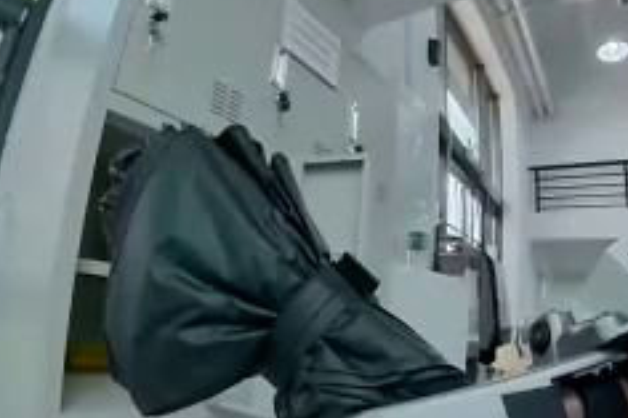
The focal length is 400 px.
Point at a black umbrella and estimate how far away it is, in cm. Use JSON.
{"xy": [227, 291], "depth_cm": 16.7}
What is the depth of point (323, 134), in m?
0.902
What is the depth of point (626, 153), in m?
4.838
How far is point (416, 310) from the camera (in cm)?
119.5
